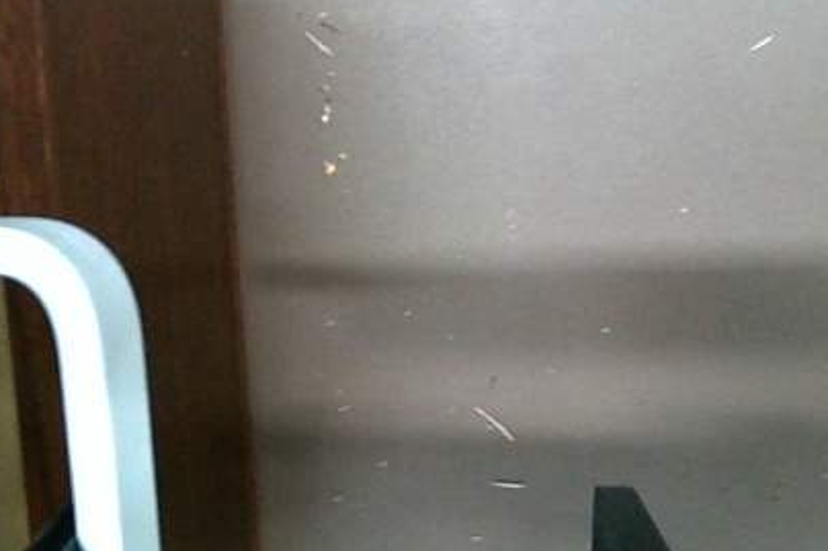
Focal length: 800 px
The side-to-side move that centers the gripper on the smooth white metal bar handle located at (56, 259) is 45 mm to the left.
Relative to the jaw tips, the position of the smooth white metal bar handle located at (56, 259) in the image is higher.
